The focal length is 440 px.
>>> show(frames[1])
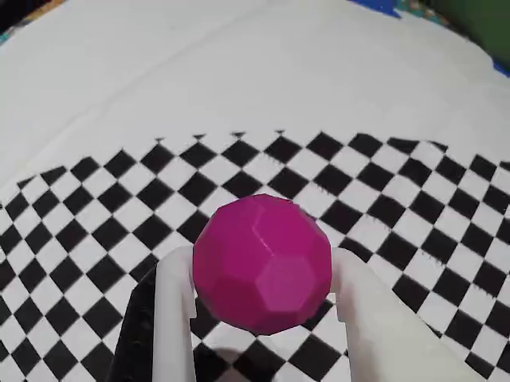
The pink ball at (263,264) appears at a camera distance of 9.9 centimeters.
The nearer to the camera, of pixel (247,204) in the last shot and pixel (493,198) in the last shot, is pixel (247,204) in the last shot.
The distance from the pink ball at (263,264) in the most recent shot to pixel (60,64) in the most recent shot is 36.4 centimeters.
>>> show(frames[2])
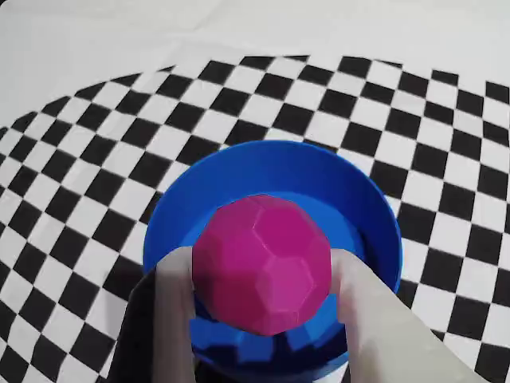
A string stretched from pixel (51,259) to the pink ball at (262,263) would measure 16.1 centimeters.
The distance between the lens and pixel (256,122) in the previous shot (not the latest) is 30.5 centimeters.
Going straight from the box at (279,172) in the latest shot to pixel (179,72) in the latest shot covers 11.7 centimeters.
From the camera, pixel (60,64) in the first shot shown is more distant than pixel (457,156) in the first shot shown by 6.7 centimeters.
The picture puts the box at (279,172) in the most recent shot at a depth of 21.2 centimeters.
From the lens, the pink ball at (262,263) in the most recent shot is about 10.0 centimeters away.
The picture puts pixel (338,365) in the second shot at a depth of 15.0 centimeters.
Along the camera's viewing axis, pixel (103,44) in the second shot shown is 30.1 centimeters out.
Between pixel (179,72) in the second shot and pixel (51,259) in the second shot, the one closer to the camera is pixel (51,259) in the second shot.
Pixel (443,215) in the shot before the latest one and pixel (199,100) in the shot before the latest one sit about 19.3 centimeters from each other.
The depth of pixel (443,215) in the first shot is 25.9 centimeters.
